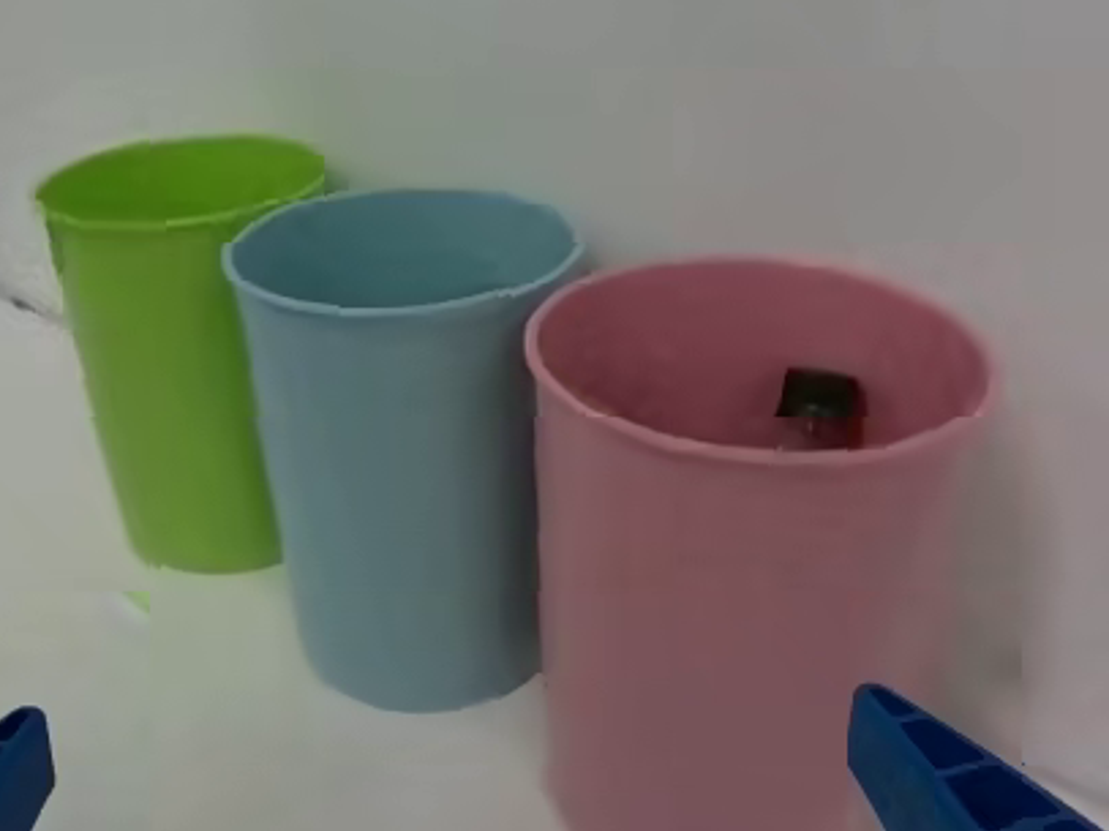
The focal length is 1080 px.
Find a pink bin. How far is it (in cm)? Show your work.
Location: (707, 630)
Opposite edges: (543, 591), (951, 573)
Apparent span = sqrt((951 - 543)**2 + (591 - 573)**2) = 408 px
Actual span ~ 15.0 cm
Depth = focal length * actual span / apparent span = 1080 * 15.0 / 408 = 39.7 cm
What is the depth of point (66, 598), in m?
0.62
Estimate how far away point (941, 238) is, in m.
0.42
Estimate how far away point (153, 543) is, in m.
0.64
